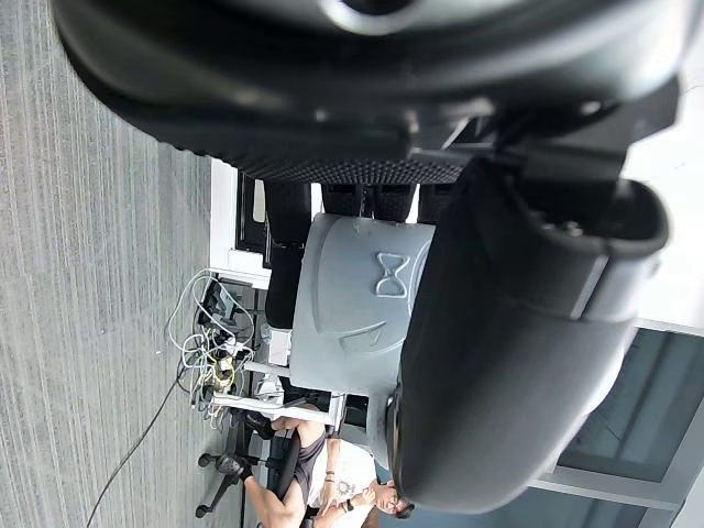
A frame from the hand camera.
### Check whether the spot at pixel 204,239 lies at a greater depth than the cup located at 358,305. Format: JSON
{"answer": true}

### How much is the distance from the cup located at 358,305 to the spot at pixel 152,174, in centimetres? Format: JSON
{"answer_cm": 129.4}

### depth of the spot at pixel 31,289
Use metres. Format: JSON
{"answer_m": 0.787}

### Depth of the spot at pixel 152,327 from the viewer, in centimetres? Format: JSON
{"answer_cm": 123.3}

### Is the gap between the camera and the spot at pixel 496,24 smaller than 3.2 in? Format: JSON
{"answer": true}

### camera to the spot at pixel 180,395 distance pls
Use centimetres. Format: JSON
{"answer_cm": 148.3}

